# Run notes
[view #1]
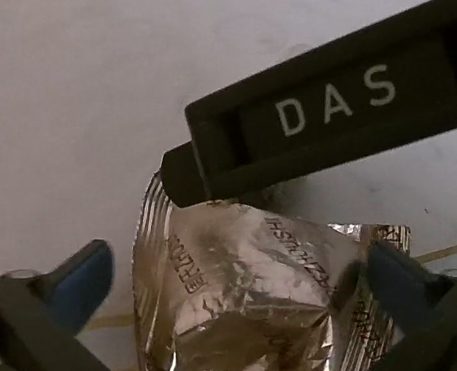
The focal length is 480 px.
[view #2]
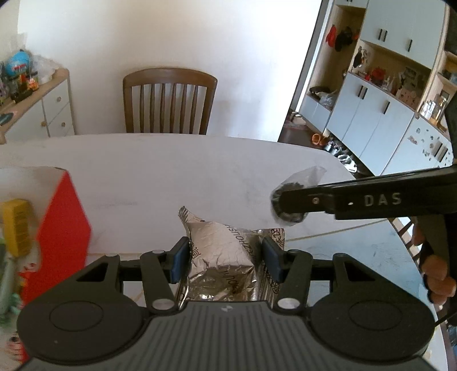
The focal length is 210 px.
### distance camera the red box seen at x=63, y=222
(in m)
About 0.165 metres

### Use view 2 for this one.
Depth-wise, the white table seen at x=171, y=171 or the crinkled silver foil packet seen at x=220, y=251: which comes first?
The crinkled silver foil packet

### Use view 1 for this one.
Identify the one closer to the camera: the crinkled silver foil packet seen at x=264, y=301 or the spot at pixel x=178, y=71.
The crinkled silver foil packet seen at x=264, y=301

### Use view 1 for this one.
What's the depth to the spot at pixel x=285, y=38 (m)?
About 0.282 metres

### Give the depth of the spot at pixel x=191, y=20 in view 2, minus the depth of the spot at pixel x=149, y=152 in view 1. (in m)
0.529 metres

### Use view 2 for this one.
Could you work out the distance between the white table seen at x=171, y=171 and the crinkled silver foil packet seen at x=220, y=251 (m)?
About 0.274 metres

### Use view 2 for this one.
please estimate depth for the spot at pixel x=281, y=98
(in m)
About 1.165 metres

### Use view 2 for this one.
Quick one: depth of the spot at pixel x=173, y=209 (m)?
About 0.309 metres

